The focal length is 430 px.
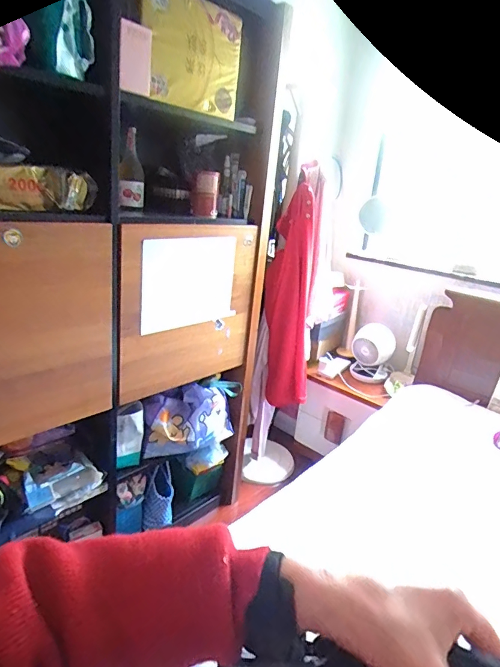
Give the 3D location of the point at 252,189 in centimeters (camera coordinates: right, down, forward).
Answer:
(0.8, -55.6, 167.3)

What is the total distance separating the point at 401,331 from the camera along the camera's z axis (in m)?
2.644

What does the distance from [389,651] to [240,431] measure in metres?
1.838

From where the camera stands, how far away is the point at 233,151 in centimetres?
166.7

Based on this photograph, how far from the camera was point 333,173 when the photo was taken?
231.9cm

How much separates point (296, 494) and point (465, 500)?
1.899ft

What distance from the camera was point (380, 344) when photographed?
7.930ft

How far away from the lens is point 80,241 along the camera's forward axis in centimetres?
119.7

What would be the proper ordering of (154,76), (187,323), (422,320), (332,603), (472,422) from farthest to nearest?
(422,320) → (472,422) → (187,323) → (154,76) → (332,603)

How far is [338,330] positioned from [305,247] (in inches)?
34.63

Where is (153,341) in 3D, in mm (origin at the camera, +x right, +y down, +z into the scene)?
(-330, 28, 1481)

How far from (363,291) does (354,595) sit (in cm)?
253.3

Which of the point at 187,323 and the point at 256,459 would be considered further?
the point at 256,459

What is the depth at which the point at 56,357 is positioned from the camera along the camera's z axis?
3.995ft

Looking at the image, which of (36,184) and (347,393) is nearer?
(36,184)

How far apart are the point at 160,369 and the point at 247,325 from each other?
46.3 centimetres

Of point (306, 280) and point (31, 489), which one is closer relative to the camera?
point (31, 489)

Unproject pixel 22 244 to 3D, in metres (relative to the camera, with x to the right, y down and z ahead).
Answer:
(-0.572, -0.225, 1.089)

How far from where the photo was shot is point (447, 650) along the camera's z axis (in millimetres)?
265

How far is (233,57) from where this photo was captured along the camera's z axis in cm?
143.2

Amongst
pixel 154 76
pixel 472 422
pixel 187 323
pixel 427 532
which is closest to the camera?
pixel 154 76

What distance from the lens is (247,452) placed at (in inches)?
97.34

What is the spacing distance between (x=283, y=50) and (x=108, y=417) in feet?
4.590
